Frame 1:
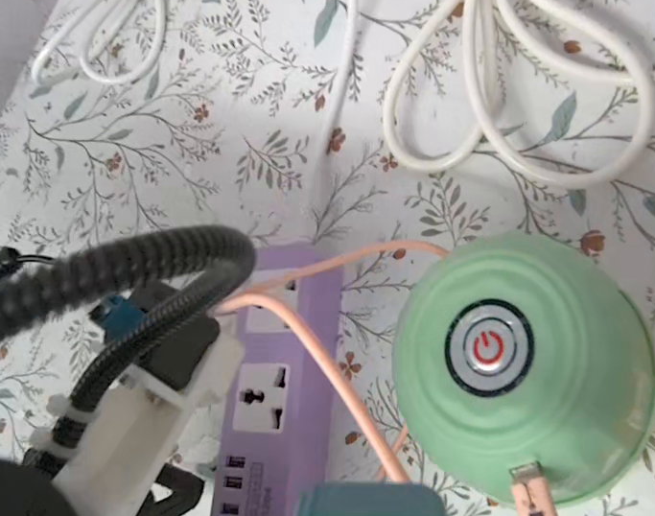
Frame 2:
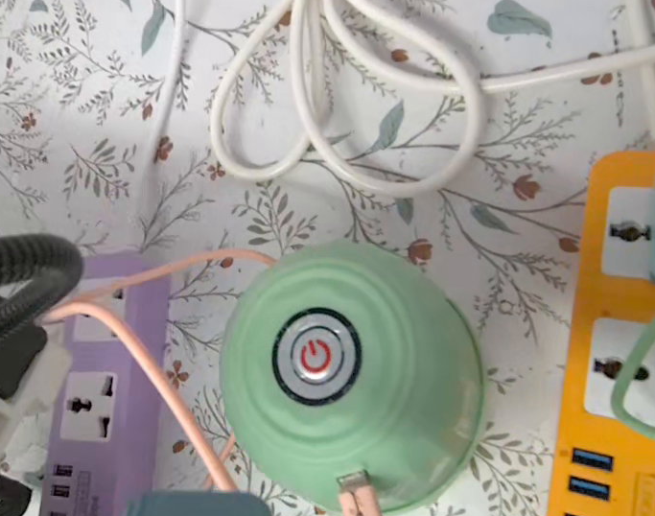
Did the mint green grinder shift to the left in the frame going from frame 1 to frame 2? Yes.
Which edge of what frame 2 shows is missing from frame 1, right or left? Right.
